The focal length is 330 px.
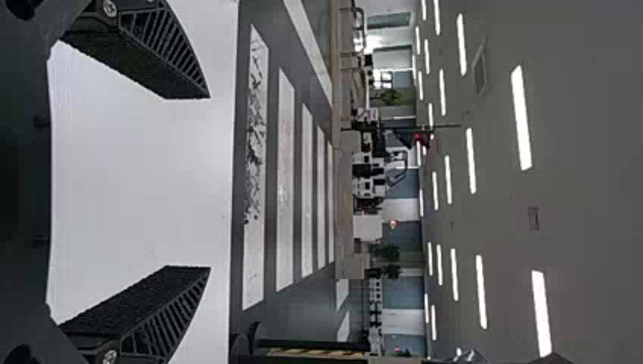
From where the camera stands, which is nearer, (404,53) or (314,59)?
(314,59)

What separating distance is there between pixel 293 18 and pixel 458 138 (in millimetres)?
4791

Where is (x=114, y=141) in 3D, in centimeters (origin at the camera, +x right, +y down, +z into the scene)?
(-23.6, -4.3, 36.4)

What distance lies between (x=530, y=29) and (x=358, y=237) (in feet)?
20.317

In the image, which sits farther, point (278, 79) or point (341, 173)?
point (341, 173)

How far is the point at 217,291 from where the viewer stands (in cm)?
56.9

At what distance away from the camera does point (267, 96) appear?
3013 mm

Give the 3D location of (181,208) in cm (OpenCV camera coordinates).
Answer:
(-21.1, 4.1, 47.7)

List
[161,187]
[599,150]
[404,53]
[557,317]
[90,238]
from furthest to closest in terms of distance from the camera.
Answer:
1. [404,53]
2. [557,317]
3. [599,150]
4. [161,187]
5. [90,238]

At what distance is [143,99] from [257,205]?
2.314 meters

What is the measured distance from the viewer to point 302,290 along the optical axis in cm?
397.4

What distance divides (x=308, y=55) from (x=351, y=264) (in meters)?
4.075

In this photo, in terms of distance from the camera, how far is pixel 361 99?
10478 mm

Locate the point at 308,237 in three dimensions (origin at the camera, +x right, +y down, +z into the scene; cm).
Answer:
(-23.8, 74.9, 434.9)

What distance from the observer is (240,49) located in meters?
2.476

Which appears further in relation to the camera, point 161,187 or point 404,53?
point 404,53

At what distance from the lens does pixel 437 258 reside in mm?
10764

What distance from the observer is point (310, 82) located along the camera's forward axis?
475.7 cm

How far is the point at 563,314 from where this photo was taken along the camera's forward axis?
3.154m

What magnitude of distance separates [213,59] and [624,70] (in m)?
2.898

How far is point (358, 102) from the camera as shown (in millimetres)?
10409

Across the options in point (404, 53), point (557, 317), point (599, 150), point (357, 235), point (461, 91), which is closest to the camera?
point (599, 150)

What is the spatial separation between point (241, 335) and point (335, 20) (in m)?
6.606
